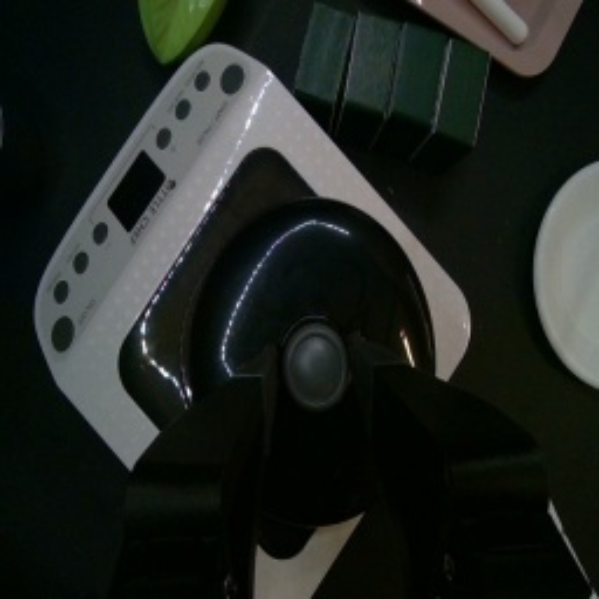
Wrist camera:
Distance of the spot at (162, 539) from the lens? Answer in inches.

Close to 2.7 inches.

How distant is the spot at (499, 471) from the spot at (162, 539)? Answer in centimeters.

approx 6.6 centimeters

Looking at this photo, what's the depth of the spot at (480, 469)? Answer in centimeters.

About 7.1 centimeters from the camera.

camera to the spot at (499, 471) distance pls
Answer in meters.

Estimated at 0.071 meters.

